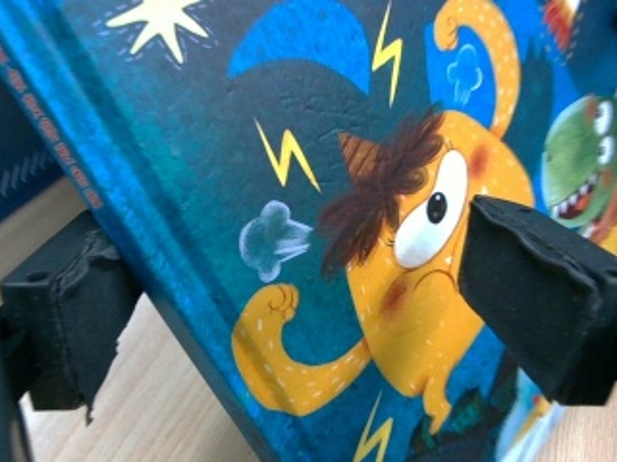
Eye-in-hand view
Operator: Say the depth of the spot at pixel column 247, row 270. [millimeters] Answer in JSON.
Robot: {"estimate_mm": 86}
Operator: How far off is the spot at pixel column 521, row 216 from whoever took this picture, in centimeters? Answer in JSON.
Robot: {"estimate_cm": 9.0}
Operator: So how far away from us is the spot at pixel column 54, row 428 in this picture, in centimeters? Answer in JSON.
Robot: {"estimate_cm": 15.1}
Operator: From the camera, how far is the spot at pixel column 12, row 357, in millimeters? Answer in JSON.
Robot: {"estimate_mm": 61}
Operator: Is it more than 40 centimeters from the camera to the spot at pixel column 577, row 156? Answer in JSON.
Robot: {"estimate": false}
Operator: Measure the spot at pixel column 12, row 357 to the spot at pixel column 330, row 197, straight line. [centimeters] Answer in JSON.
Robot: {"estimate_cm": 6.8}
